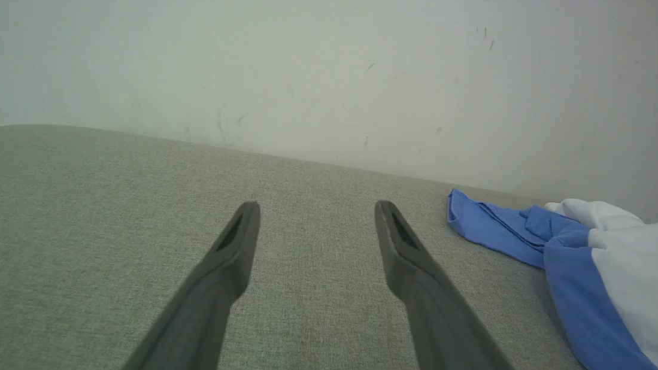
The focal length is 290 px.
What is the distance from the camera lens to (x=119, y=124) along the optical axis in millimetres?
513

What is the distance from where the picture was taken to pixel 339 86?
48.6 cm

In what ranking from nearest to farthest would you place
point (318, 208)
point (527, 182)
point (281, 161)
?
point (318, 208) < point (281, 161) < point (527, 182)

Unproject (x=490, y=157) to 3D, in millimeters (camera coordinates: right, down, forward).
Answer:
(312, -52, 574)

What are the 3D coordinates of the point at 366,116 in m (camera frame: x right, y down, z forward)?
(0.064, -0.120, 0.518)

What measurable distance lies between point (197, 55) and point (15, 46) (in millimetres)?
289

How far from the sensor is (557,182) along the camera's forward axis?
61.4 centimetres

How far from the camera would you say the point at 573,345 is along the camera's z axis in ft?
0.714

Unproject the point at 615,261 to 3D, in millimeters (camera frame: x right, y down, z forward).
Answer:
(207, 56, 211)

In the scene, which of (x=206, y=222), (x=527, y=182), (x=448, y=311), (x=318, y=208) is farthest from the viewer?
(x=527, y=182)

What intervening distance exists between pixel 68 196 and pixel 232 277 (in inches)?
10.67

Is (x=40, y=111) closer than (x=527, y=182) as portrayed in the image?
Yes

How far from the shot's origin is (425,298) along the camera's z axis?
7.1 cm

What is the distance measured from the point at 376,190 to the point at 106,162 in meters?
0.303

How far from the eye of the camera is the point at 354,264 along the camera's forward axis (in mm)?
247

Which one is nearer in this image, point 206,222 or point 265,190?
point 206,222

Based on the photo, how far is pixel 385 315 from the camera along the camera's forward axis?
0.702ft

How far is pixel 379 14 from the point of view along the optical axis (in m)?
0.426

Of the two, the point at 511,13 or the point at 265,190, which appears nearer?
the point at 265,190

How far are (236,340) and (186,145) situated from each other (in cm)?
28.5

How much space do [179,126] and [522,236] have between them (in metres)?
0.535

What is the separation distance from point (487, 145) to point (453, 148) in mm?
64

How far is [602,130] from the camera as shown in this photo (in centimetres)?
54.5
